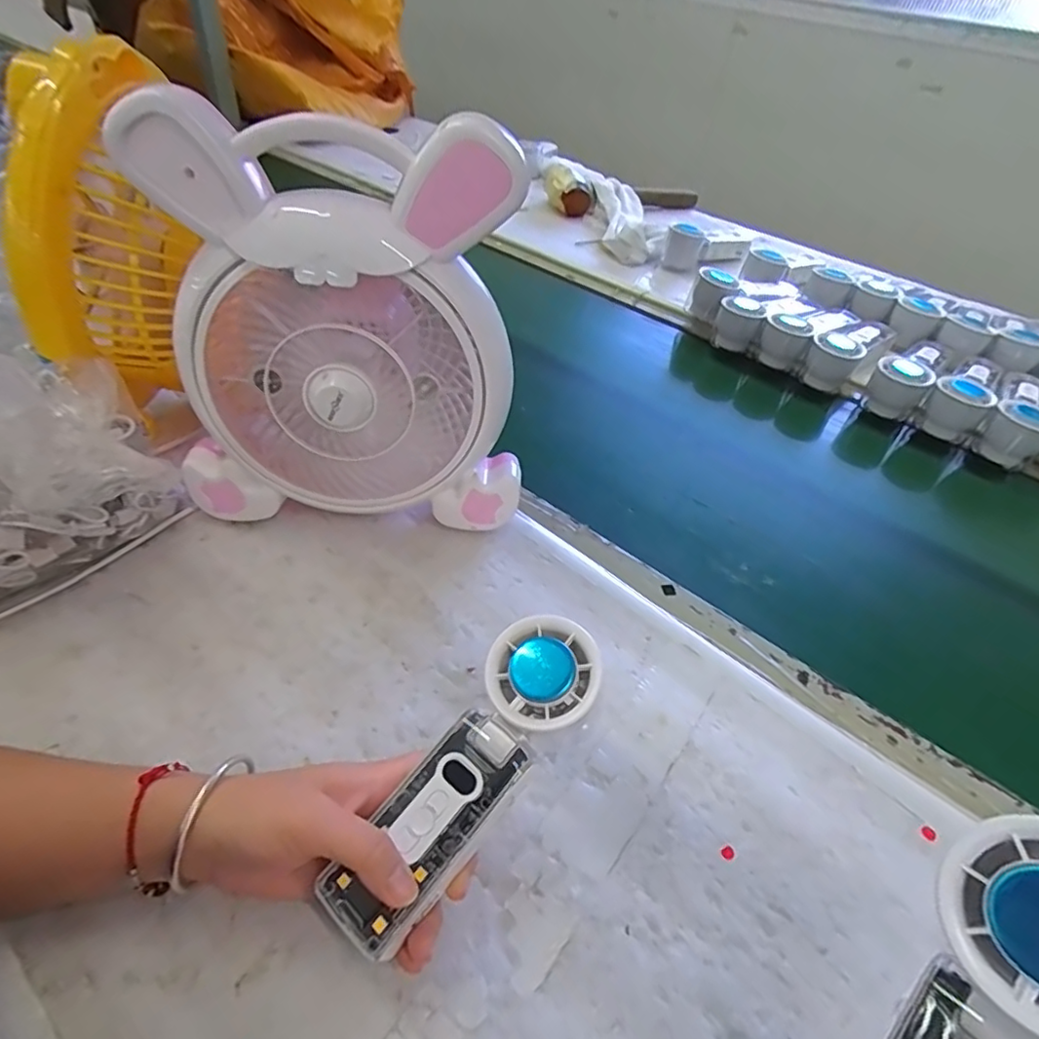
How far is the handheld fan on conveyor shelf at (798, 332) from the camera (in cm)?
74.0
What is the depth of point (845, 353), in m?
0.695
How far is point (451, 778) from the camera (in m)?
0.269
